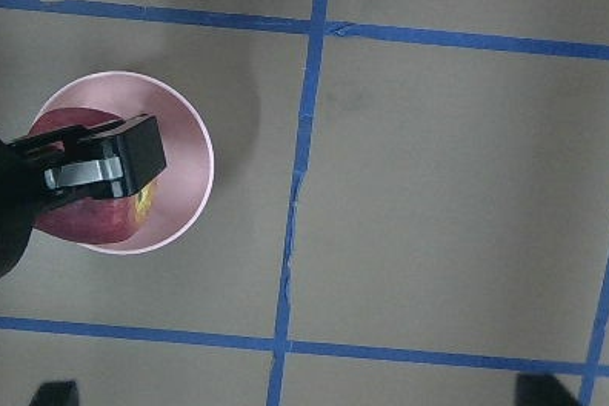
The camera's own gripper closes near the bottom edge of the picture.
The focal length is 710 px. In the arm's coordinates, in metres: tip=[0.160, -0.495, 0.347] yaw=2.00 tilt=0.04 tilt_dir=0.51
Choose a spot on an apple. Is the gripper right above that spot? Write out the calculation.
Apple: at (85, 220)
Where the gripper would land: (259, 147)
Gap right in the image ≈ -0.094 m
Gap up in the image ≈ -0.015 m
Image right, in the arm's axes = (cos(yaw), sin(yaw)) = (cos(2.00), sin(2.00)) = (-0.416, 0.909)
Image up, in the arm's axes = (-sin(yaw), cos(yaw)) = (-0.909, -0.416)
Move = gap right × image right + gap up × image up = -0.094 × (-0.416, 0.909) + (-0.015) × (-0.909, -0.416) = (0.053, -0.079) m
Target = tip + move = (0.160, -0.495) + (0.053, -0.079) = (0.213, -0.574) m
Length of the move = √(0.053² + (-0.079)²) = 0.095 m
Lined up (within 0.02 m)? 0.095 ≥ 0.02, so no
